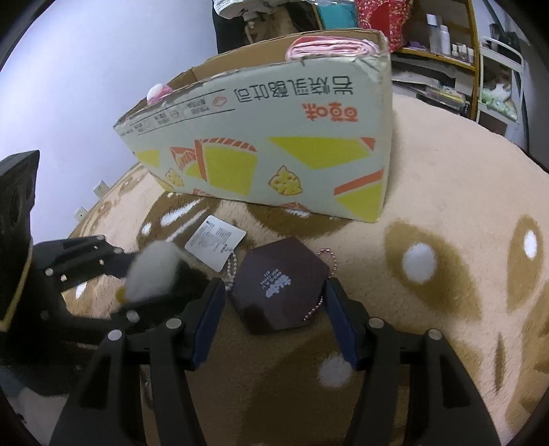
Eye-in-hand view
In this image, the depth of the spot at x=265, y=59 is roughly 18.0cm.
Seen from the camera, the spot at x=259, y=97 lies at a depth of 8.7cm.
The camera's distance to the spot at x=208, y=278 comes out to 14.8cm.
